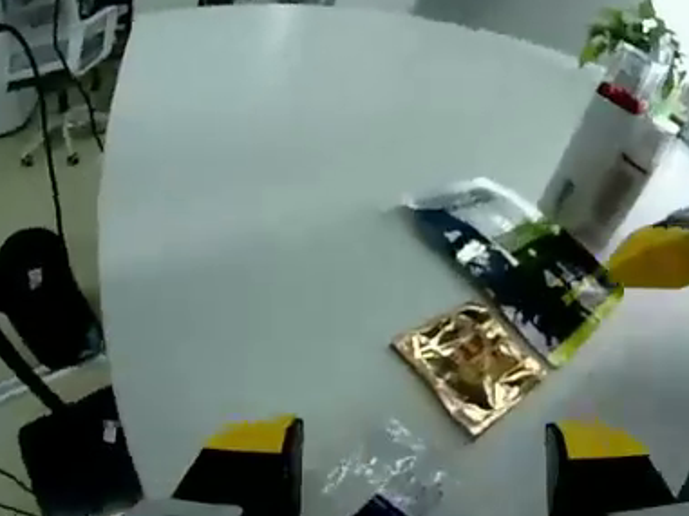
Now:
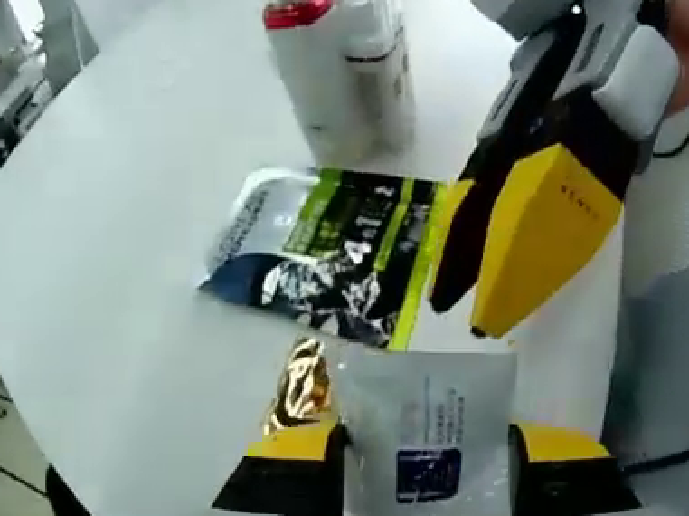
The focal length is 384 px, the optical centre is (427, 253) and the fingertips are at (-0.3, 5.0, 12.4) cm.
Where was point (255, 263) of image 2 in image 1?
[465, 229]
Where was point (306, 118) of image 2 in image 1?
[568, 172]
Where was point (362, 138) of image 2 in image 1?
[583, 219]
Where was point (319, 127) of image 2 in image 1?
[572, 185]
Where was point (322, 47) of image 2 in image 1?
[617, 135]
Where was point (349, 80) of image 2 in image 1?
[614, 171]
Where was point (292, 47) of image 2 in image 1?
[603, 118]
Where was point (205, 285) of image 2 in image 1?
[405, 210]
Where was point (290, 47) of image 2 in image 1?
[601, 117]
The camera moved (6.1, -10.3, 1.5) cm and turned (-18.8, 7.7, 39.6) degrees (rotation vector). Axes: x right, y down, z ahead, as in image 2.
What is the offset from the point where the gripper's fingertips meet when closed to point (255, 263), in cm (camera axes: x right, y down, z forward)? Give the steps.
Same point in image 1: (465, 229)
Lens distortion: small
With the camera's turn undone = (465, 229) rotated by (18.8, -7.7, -39.6) degrees = (347, 102)
Shift in y = 102 − 263 = -161 px
Pixels from centre = 102 − 253 = -151 px
Depth = (focal length × move down − pixels from centre × move ahead) ÷ shift = (384 × (-10.3) − (-151) × 1.5) ÷ (-161) = (-3955.2 − (-226.5)) ÷ (-161) = -3728.7 ÷ (-161) = 23.2 cm
Right of the camera ≈ -11.2 cm
Down from the camera ≈ 0.6 cm
Offset = (right, down, depth) − fingertips = (-11.2, 0.6, 23.2) − (-0.3, 5.0, 12.4) = (-10.9, -4.4, 10.8) cm
Between the fingers? no
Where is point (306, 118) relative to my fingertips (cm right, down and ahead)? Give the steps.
Same point in image 1: (568, 172)
Lens distortion: significant, but it mostly cancels in the depth
With the camera's turn undone = (568, 172) rotated by (18.8, -7.7, -39.6) degrees = (394, -29)
Shift in y = -29 − 118 = -147 px
Pixels from centre = -29 − 253 = -282 px
Depth = (focal length × move down − pixels from centre × move ahead) ÷ shift = (384 × (-10.3) − (-282) × 1.5) ÷ (-147) = (-3955.2 − (-423)) ÷ (-147) = -3532.2 ÷ (-147) = 24.0 cm
Right of the camera ≈ -8.3 cm
Down from the camera ≈ -9.2 cm
Offset = (right, down, depth) − fingertips = (-8.3, -9.2, 24.0) − (-0.3, 5.0, 12.4) = (-8.0, -14.2, 11.6) cm
Between the fingers? no
